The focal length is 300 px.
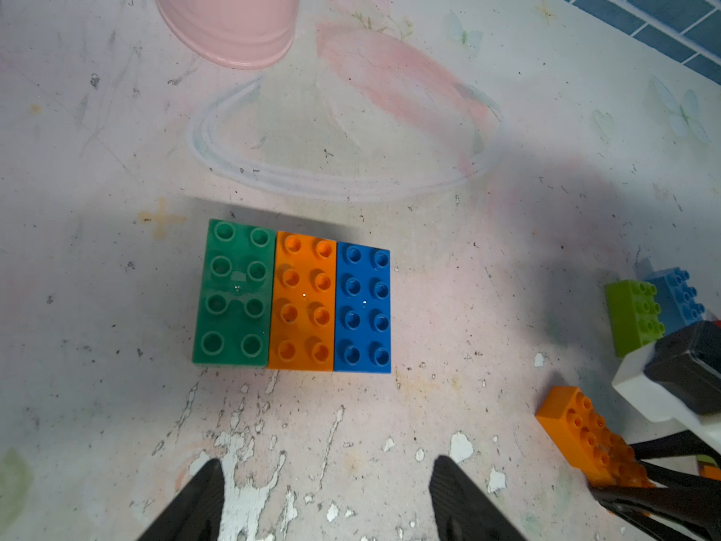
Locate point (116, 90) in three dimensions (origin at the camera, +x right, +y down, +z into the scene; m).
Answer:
(-0.146, -0.100, 0.172)

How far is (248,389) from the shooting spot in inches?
6.32

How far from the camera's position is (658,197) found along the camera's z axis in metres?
0.393

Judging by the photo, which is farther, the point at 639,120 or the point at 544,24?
the point at 639,120

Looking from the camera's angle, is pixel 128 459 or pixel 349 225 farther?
pixel 349 225

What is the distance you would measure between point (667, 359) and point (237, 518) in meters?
0.231

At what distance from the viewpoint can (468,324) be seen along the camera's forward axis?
23.4cm

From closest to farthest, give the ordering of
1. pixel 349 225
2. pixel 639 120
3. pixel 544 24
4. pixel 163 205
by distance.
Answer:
pixel 163 205 → pixel 349 225 → pixel 544 24 → pixel 639 120

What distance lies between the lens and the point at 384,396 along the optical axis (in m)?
0.193

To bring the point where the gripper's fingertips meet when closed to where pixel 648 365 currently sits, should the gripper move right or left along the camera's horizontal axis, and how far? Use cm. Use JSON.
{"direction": "right", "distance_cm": 16.2}

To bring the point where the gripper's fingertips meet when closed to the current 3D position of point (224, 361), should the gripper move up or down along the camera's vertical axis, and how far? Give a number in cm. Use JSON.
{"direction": "up", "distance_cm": 1.9}

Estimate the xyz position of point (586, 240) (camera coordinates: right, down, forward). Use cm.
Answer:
(21.2, -2.5, 31.7)

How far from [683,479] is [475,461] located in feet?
0.438

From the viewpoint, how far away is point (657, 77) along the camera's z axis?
468 millimetres

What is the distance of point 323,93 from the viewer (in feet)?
0.764

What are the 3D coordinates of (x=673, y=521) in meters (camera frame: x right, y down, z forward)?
(0.193, 0.146, 0.202)

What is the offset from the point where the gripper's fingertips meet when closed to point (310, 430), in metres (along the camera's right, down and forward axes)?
(-0.019, 0.031, 0.077)

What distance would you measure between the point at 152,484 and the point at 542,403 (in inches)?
10.41

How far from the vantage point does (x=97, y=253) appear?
0.483ft

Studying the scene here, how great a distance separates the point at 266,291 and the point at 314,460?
9.7 centimetres

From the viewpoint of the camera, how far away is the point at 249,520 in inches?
5.71

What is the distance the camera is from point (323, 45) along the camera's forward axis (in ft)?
0.802

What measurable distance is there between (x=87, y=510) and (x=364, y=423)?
0.467 ft

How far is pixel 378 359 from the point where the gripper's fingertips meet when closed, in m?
0.067

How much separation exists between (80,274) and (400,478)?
0.210m

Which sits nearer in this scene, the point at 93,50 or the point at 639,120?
the point at 93,50

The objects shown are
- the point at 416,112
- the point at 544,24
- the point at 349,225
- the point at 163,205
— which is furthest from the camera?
the point at 544,24
